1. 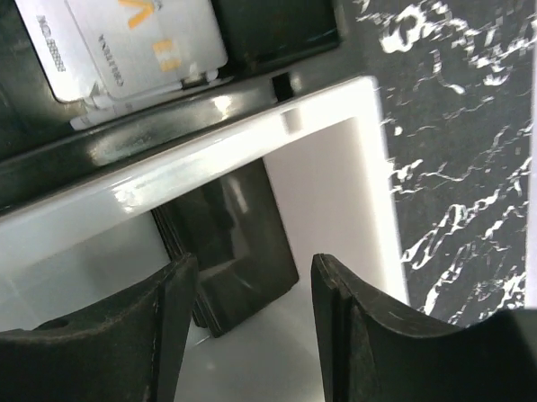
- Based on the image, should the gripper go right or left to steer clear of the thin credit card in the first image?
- right
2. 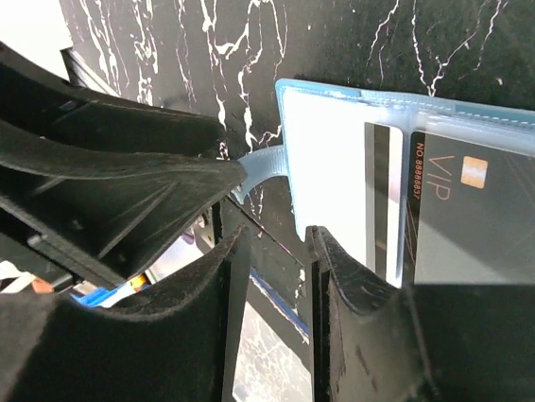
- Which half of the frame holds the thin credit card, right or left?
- right
